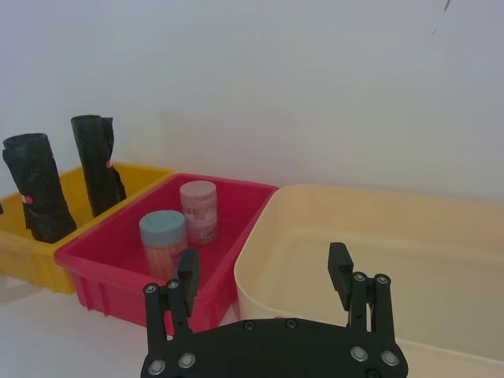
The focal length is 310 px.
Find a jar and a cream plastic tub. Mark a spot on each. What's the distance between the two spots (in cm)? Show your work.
Jar: at (198, 194), depth ≈ 40.0 cm
Cream plastic tub: at (438, 246), depth ≈ 41.0 cm
Difference across the image ≈ 32.5 cm
Depth difference = 41.0 - 40.0 = 1.0 cm
Straight-line distance = √(difference across the image² + depth difference²) = √(32.5² + 1.0²) = 32.5 cm
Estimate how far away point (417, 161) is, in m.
0.436
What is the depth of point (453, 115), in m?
0.400
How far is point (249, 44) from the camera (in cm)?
44.9
